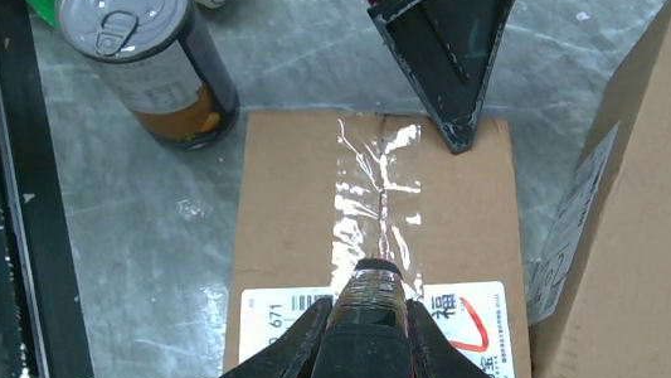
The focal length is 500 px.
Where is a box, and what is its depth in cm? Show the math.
Position in the image: (335, 183)
Endpoints: (237, 234), (520, 258)
Apparent size = sqrt((520 - 237)**2 + (258 - 234)**2) = 284 px
True size ~ 14.5 cm
Distance = focal length * true size / apparent size = 500 * 14.5 / 284 = 25.5 cm
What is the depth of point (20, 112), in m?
0.381
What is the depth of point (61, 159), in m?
0.367
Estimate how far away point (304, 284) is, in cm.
24.6
